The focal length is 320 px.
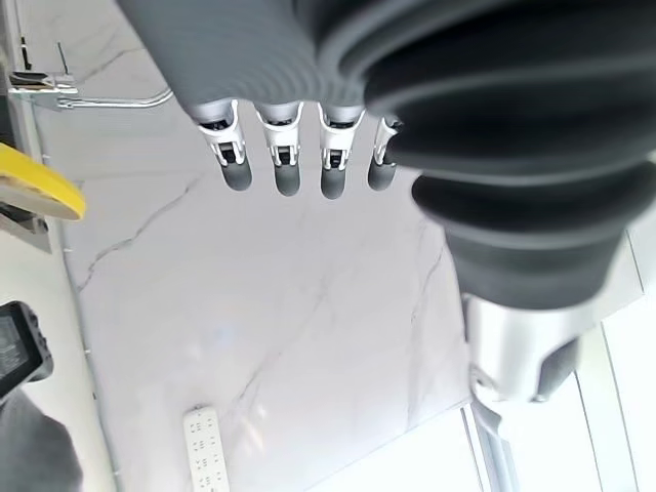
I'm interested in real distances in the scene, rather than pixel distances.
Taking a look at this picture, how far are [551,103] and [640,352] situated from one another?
69.01 inches

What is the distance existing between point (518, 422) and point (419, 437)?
2.885 ft

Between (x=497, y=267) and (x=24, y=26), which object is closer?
(x=497, y=267)

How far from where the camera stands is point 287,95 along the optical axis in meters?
0.085

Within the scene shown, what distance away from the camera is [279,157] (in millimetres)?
158

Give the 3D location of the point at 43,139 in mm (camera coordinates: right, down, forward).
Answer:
(-582, -254, 630)

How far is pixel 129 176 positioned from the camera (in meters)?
0.691

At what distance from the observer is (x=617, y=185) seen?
54 millimetres

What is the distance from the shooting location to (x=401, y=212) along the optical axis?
1.004 meters

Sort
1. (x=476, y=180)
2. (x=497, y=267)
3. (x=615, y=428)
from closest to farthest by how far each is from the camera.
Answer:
1. (x=476, y=180)
2. (x=497, y=267)
3. (x=615, y=428)

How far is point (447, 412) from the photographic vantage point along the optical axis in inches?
38.58

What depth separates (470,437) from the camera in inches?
41.32

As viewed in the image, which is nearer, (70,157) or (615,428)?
(70,157)

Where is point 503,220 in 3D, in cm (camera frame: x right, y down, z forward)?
(3.4, -0.9, 6.5)

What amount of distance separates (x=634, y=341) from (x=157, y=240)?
174.3cm

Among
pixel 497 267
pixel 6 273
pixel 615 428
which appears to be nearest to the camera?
pixel 497 267

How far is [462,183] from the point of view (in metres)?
0.069

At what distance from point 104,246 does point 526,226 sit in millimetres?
781

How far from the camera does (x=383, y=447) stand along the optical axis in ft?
2.840

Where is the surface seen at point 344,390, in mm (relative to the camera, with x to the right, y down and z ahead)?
(27, 325, 838)

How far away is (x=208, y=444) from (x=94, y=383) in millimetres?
254

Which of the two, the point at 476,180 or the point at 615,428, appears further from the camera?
the point at 615,428

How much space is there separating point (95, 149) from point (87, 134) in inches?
1.33
